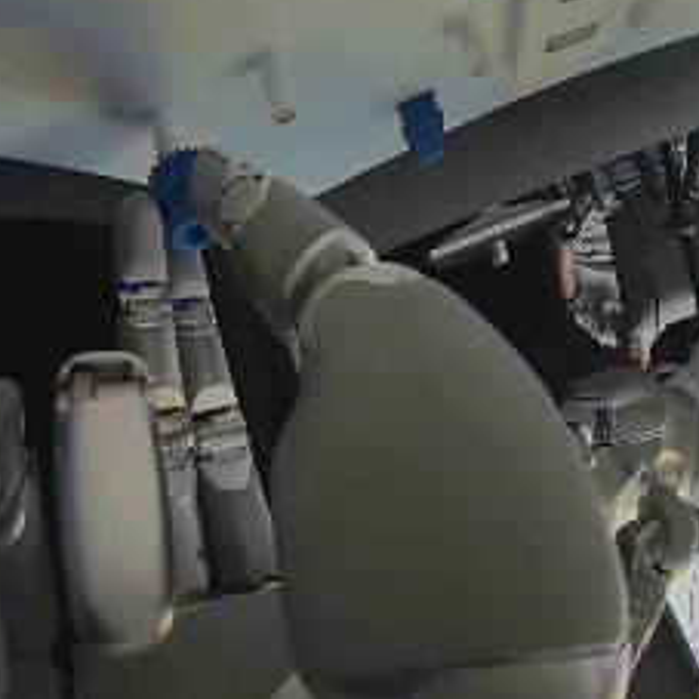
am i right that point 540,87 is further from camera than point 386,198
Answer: Nope.
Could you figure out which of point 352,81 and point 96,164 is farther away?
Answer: Point 352,81.
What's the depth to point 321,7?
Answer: Approx. 4.2 inches.
